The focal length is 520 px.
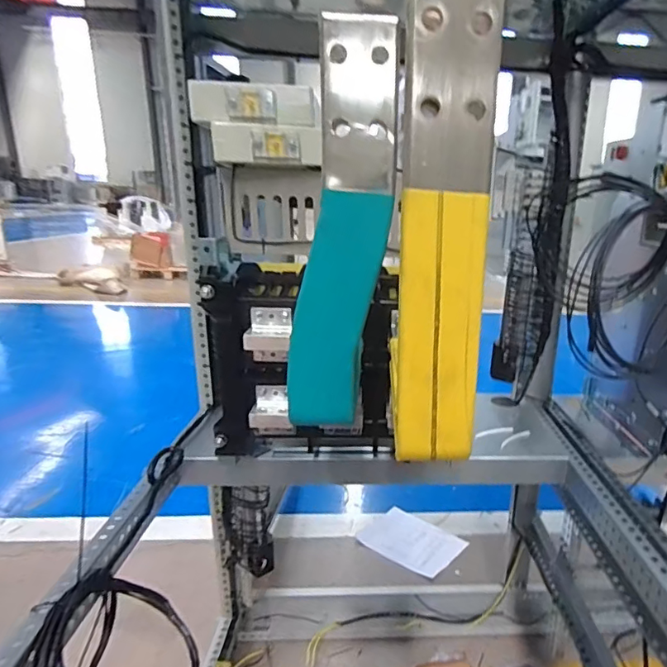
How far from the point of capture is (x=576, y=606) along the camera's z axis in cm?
86.3

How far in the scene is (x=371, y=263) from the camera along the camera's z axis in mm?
441

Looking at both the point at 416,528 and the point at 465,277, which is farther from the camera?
the point at 416,528

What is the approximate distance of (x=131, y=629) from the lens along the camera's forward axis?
114.5 cm

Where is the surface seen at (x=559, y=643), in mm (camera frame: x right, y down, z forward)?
(478, 656, 993)

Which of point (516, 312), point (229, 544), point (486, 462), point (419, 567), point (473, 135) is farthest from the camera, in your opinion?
point (419, 567)

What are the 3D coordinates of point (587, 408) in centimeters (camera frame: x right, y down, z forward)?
(53.3, 15.7, 100.7)

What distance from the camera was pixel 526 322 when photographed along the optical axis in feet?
3.185

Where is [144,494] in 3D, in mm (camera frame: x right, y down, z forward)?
(-251, 223, 749)

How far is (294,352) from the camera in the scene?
0.470m

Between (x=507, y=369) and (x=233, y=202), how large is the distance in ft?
1.932

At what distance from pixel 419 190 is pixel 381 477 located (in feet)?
1.960

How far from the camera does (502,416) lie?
3.302 feet

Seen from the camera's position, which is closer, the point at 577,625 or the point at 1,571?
the point at 577,625

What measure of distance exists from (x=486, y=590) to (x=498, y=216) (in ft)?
3.105

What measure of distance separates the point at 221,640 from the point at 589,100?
4.351 feet

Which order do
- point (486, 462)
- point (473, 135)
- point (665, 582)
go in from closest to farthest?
point (473, 135)
point (665, 582)
point (486, 462)

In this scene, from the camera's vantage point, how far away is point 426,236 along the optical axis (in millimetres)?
358

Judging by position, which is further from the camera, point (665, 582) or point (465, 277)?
point (665, 582)

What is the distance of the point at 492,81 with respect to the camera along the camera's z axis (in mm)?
341

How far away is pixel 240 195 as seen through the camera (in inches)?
29.85

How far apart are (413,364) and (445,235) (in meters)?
0.096
